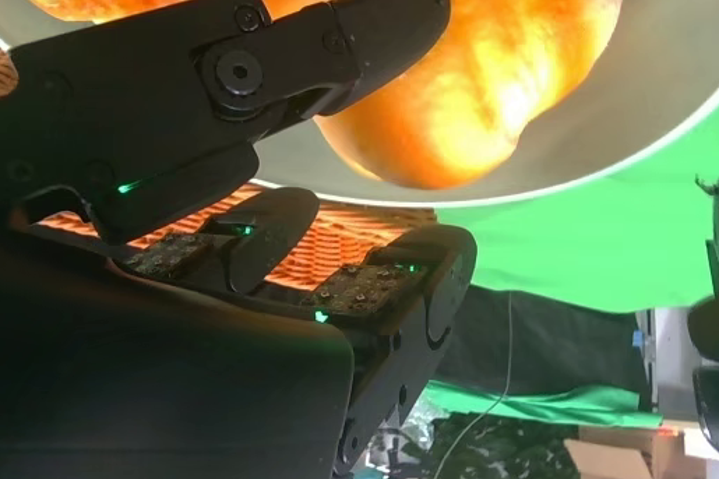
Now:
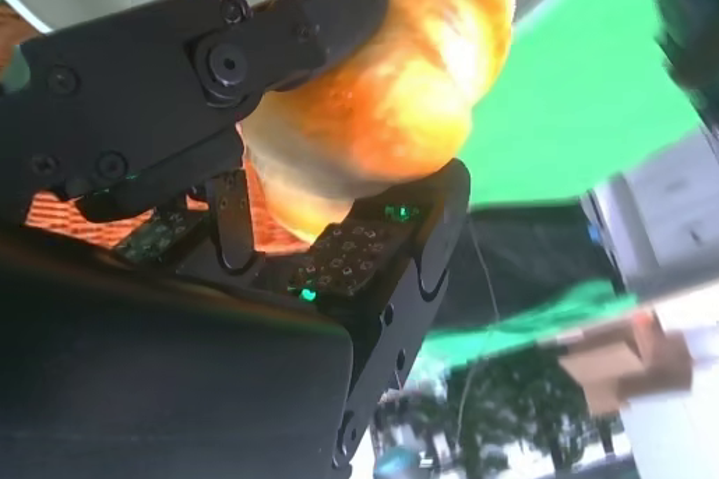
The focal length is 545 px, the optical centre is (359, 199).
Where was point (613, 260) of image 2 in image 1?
[649, 370]
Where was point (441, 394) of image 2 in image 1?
[426, 441]
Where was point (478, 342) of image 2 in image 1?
[481, 405]
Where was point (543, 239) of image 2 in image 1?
[582, 328]
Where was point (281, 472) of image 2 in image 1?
on the gripper
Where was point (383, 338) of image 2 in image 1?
on the gripper
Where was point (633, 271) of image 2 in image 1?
[673, 382]
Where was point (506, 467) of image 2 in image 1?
out of view
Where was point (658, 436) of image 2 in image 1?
out of view
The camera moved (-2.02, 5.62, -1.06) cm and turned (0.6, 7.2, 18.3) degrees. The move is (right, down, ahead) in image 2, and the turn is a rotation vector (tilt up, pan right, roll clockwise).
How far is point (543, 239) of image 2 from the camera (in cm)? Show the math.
Same point in image 1: (582, 328)
Lens distortion: small
With the camera's turn undone = (582, 328) rotated by (-0.6, -7.2, -18.3) degrees = (535, 265)
Disparity in y = 265 − 239 = 26 px
Pixels from centre = 265 − 199 = 66 px
Depth = (focal length × move down − pixels from centre × move ahead) ÷ disparity = (545 × 5.62 − 66 × (-1.06)) ÷ 26 = (3062.9 − (-69.96)) ÷ 26 = 3132.86 ÷ 26 = 120.5 cm
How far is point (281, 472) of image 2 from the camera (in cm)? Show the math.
Same point in image 1: it moves with the camera, so can't triangulate
Depth ≈ 7.1 cm
